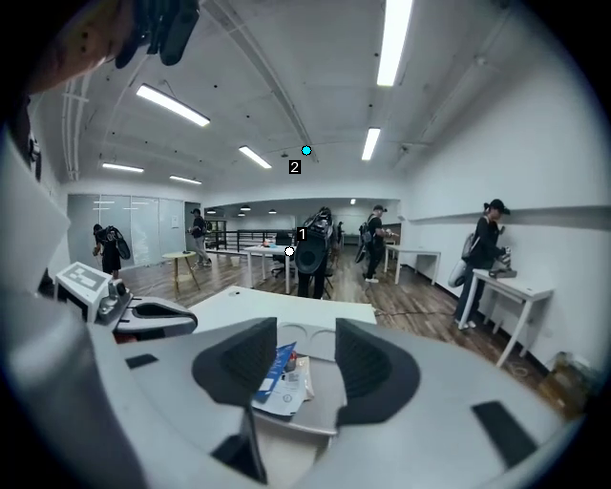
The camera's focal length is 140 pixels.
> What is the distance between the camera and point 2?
The image puts point 2 at a depth of 3.77 m.
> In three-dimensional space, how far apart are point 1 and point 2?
The straight-line distance between point 1 and point 2 is 3.30 m.
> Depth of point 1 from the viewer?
The camera sees point 1 at a depth of 2.28 m.
